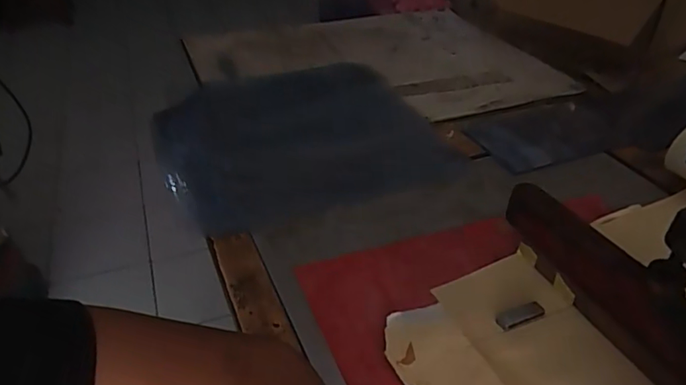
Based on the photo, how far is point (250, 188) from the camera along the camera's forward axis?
49.9 centimetres

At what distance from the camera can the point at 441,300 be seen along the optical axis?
1.292 feet

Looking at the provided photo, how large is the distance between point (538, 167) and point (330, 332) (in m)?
0.300

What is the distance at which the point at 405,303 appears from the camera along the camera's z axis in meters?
0.389

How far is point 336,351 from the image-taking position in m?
0.362

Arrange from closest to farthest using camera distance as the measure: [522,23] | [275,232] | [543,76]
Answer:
[275,232] → [543,76] → [522,23]

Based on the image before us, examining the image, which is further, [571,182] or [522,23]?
[522,23]

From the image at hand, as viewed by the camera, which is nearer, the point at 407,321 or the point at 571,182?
the point at 407,321

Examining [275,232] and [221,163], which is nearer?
[275,232]

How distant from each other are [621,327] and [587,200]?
6.70 inches

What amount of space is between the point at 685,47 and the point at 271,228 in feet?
2.230

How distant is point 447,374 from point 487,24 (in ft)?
2.120

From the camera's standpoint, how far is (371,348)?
359 mm

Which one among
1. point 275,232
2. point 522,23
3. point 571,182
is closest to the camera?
point 275,232

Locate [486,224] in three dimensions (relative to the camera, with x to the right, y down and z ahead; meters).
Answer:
(0.125, 0.028, 0.457)

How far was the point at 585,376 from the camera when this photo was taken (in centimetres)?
34.5

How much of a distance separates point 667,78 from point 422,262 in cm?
53.9

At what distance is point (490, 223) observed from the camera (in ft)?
1.501

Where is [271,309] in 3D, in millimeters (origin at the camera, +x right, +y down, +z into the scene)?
(-54, 87, 389)

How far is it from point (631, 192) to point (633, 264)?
0.616ft

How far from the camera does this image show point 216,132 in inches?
22.54

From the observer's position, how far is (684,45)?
75.0cm

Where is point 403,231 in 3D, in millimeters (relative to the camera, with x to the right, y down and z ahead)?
(53, 34, 461)
